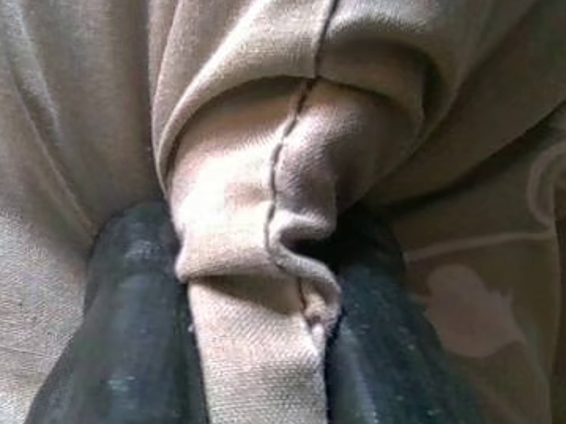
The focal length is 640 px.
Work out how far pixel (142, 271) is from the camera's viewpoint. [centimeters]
About 6.8 centimeters
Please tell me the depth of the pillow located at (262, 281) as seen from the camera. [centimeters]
About 6.4 centimeters
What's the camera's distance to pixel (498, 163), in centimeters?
About 10.0 centimeters
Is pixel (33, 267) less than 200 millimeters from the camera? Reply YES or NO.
YES
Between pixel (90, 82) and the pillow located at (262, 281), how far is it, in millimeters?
About 39 millimeters
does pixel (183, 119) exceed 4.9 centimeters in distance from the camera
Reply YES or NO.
YES
